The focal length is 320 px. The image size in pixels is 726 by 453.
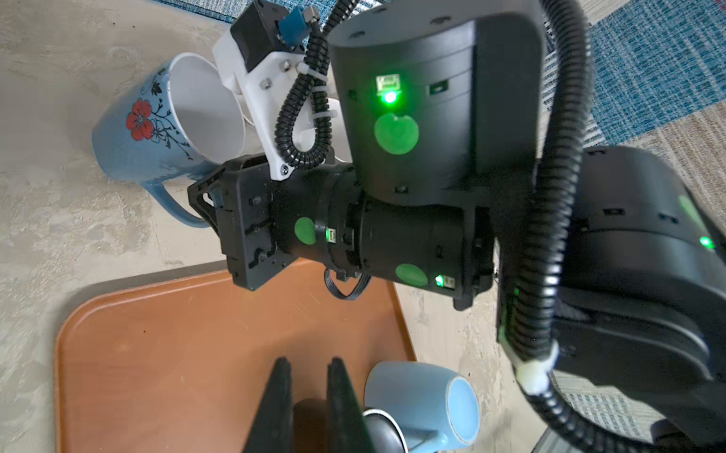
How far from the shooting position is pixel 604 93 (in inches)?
25.33

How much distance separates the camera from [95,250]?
0.252 m

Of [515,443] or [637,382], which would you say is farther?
[515,443]

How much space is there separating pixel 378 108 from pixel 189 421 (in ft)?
0.974

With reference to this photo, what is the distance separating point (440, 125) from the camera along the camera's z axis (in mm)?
110

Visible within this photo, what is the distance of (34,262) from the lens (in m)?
0.223

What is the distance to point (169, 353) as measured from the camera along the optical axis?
0.889ft

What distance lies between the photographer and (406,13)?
116mm

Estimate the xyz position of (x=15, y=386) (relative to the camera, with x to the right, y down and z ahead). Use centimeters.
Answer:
(-24.7, 10.7, 20.3)

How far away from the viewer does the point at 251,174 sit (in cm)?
16.2

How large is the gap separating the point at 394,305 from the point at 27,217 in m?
0.420

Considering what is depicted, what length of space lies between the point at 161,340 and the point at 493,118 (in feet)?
0.993

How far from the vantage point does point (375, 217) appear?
15.5 cm

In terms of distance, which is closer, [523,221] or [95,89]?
[523,221]

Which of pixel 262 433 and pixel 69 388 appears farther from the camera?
pixel 69 388

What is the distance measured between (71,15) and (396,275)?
1.373ft

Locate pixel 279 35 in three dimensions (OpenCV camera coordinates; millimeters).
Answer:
(-47, -99, 162)

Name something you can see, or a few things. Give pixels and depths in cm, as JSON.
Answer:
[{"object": "blue flowered mug", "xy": [151, 139], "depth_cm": 19.3}]
